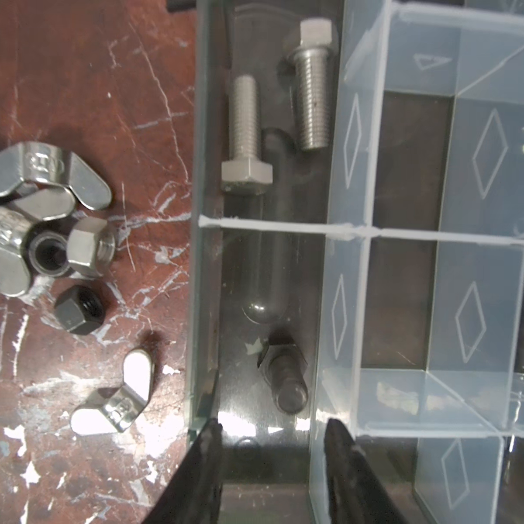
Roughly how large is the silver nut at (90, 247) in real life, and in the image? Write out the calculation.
Real size ≈ 2.6 cm
Edges: (82, 274), (99, 219)
Size in pixels = √((99 - 82)² + (274 - 219)²) = 58 px
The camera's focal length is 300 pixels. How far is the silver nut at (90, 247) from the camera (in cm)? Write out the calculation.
Distance = focal length · real size / size in pixels = 300 · 2.6 / 58 = 13.4 cm
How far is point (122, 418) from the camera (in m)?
0.15
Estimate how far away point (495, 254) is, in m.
0.12
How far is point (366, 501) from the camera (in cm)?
6.3
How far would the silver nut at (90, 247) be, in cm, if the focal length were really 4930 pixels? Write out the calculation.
Distance = focal length · real size / size in pixels = 4930 · 2.6 / 58 = 221.0 cm
